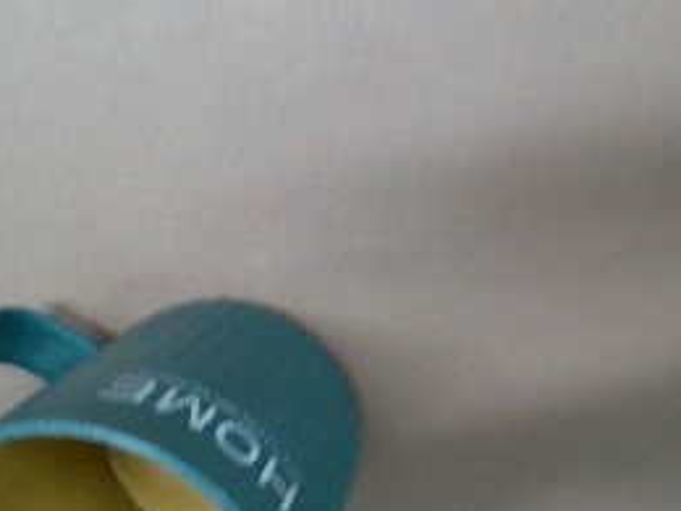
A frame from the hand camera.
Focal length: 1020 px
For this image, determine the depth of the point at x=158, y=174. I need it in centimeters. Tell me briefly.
27.1 cm from the camera.

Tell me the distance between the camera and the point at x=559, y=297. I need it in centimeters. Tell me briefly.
26.0 cm, roughly.

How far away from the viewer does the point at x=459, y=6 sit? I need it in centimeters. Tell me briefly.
Close to 24.8 cm.

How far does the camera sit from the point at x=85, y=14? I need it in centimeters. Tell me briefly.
It's about 26.5 cm away.

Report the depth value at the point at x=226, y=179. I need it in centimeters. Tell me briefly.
The camera is 26.9 cm from the point at x=226, y=179.

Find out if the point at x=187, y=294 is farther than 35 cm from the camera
Nope.

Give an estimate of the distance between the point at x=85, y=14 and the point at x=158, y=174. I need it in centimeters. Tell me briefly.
Roughly 4.5 cm.

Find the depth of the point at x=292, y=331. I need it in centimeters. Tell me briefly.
It's roughly 26.7 cm from the lens.

